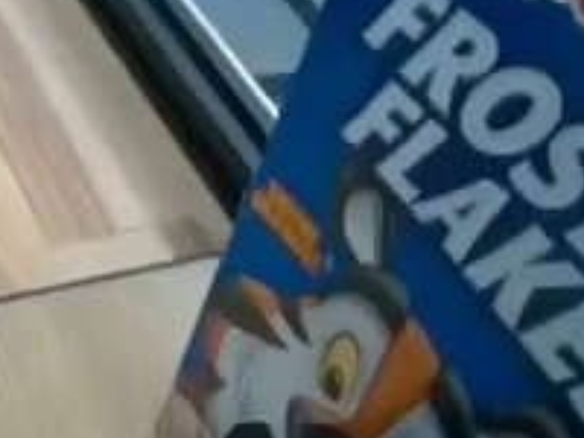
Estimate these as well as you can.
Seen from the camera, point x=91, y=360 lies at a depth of 16.9 centimeters.
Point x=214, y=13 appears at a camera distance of 196.0 centimeters.
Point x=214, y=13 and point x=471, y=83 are 191.8 centimeters apart.
